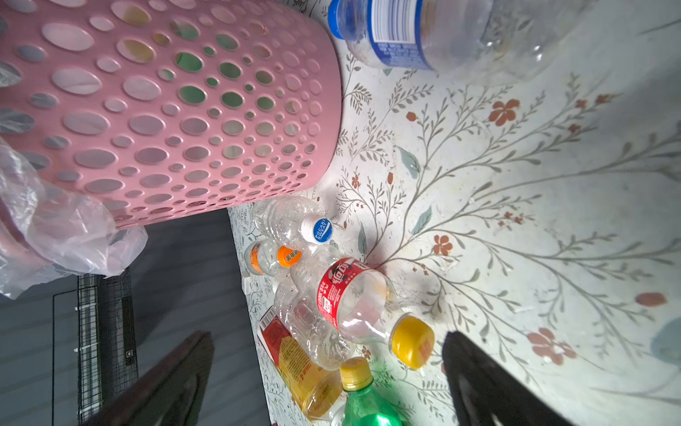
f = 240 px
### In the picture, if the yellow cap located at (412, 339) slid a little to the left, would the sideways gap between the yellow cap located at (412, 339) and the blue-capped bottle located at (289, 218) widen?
no

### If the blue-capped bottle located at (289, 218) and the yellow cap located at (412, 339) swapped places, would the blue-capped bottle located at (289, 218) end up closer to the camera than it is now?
yes

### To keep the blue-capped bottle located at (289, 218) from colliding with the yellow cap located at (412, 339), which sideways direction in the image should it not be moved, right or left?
right

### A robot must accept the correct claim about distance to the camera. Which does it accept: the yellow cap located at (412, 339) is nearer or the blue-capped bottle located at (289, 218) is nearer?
the yellow cap is nearer

